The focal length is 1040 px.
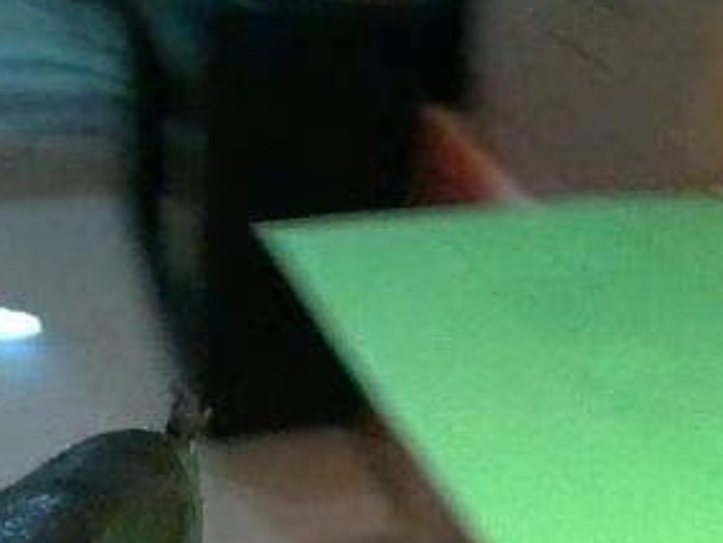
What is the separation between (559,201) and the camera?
0.841 meters

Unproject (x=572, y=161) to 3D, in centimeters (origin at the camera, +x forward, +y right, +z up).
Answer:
(82.3, 17.0, 8.7)

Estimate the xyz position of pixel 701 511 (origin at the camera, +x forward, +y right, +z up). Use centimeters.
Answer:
(40.6, 14.0, -9.9)

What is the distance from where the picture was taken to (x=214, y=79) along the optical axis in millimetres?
945

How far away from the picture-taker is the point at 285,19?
0.940 meters

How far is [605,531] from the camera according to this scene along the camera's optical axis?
392 mm

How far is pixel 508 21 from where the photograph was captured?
88.9cm

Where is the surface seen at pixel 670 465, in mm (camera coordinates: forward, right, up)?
(433, 135, -85)

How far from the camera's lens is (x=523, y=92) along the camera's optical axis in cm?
87.6

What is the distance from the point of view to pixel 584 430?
1.481 ft

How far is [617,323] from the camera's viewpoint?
0.535m

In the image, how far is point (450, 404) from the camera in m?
0.462
